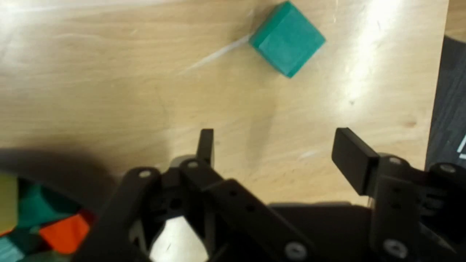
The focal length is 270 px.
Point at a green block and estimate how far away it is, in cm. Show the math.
Pixel: (287, 40)
Endpoints: (266, 20), (308, 59)
Apparent size = √((308 − 266)² + (59 − 20)²) = 57 px
Real size ≈ 3.6 cm
Distance = focal length × real size / apparent size = 270 × 3.6 / 57 = 17.1 cm
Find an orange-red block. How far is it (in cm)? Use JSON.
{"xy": [63, 234], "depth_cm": 18.4}
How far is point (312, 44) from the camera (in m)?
0.161
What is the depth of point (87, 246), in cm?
7.5
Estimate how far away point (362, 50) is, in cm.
18.7
